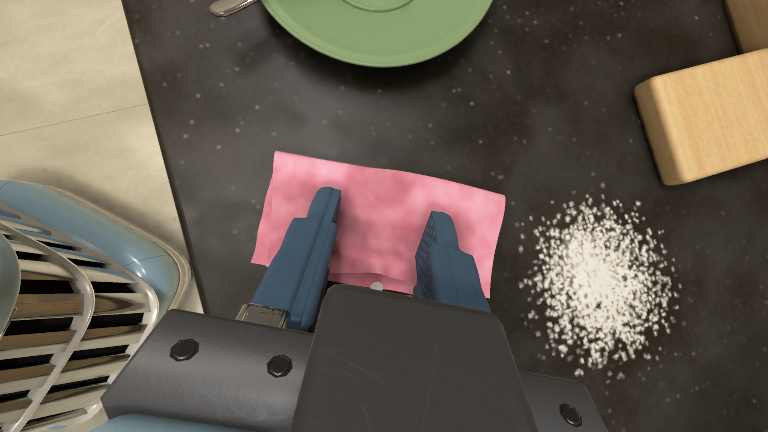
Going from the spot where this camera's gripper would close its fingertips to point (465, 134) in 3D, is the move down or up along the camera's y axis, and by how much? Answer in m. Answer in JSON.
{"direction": "up", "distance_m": 0.048}

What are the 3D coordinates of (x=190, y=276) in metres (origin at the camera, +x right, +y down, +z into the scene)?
(-0.520, 0.163, 0.883)

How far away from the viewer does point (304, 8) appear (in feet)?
0.518

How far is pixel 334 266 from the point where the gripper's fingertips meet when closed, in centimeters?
3.1

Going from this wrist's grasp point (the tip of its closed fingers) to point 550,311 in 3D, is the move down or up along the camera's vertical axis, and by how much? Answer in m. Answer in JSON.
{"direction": "down", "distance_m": 0.047}

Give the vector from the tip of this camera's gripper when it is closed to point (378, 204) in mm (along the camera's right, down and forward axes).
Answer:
(-1, -10, 4)

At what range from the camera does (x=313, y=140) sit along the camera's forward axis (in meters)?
0.167

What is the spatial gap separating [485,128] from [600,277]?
10.2 cm

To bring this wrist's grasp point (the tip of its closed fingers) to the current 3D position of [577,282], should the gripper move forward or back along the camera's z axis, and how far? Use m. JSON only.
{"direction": "forward", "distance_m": 0.019}

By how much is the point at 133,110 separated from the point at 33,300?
594 mm

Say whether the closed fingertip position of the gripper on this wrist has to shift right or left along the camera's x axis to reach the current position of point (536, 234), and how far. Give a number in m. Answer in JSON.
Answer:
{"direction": "right", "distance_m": 0.084}

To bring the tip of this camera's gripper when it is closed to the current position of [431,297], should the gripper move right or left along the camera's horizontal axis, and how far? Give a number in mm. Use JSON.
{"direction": "right", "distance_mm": 19}

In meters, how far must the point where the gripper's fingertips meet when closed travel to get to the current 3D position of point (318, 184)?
0.035

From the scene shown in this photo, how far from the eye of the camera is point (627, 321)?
0.589ft

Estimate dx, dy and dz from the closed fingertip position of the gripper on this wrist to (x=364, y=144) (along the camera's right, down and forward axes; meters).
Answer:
(-0.008, -0.041, 0.012)

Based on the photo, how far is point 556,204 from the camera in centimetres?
18.0

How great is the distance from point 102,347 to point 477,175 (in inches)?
32.47

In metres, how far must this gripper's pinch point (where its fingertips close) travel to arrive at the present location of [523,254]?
0.080

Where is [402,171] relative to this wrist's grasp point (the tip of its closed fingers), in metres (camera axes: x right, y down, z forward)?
(0.011, -0.026, 0.005)

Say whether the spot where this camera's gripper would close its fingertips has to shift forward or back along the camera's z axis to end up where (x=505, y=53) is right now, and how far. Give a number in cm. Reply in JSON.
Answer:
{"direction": "forward", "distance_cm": 2.4}
